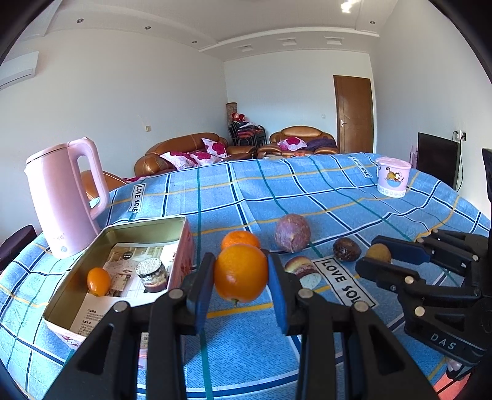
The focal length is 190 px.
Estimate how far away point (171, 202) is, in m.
0.396
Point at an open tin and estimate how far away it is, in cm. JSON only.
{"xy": [148, 226], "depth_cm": 26.5}
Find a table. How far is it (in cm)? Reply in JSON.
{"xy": [307, 190], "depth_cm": 40.8}
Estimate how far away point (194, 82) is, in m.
3.028
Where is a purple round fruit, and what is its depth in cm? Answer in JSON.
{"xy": [291, 233], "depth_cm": 21.4}
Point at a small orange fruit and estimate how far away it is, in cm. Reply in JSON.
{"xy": [98, 281], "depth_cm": 16.8}
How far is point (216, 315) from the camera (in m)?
0.160
